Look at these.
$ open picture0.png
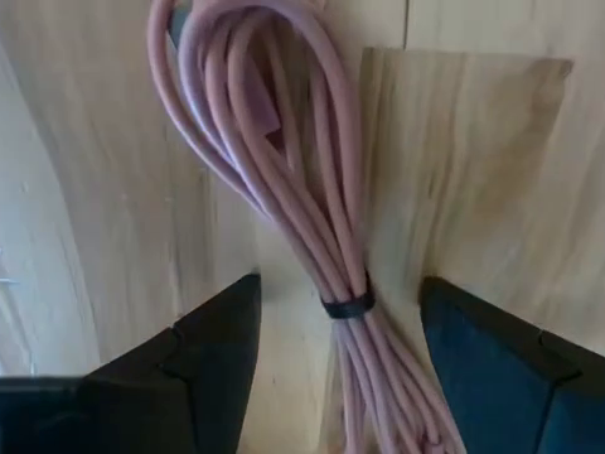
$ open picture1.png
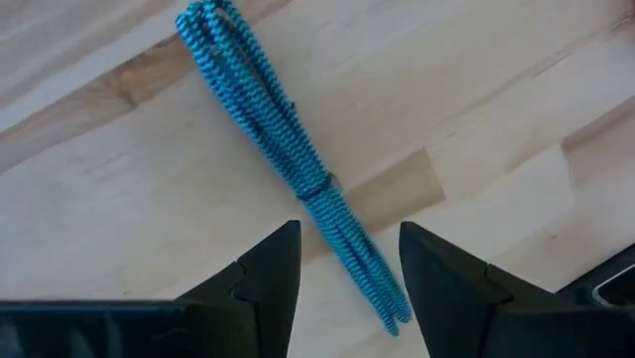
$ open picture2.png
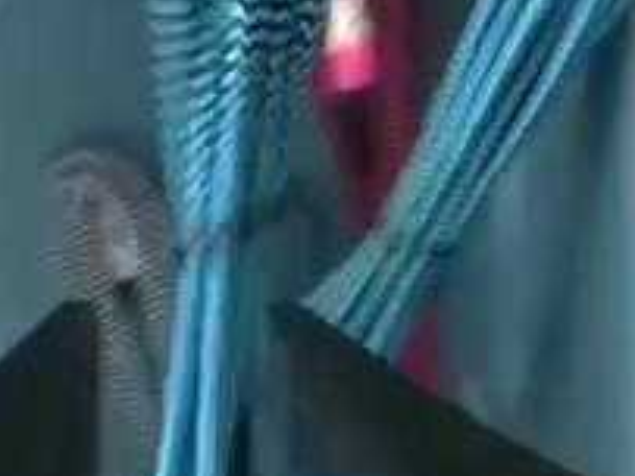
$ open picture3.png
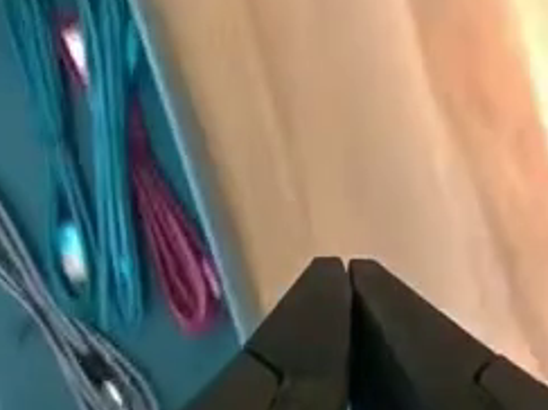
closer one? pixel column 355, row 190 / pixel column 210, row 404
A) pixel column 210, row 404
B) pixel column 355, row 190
A
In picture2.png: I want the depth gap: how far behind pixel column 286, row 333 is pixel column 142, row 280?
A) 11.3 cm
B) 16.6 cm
B
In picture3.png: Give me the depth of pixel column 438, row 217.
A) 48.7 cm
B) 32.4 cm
B
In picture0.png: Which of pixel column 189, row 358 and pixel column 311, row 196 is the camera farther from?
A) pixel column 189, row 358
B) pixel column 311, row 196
B
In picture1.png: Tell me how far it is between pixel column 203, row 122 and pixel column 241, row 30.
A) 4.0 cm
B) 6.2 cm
A
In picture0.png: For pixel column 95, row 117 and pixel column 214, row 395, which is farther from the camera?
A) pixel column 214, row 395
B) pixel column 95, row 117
B
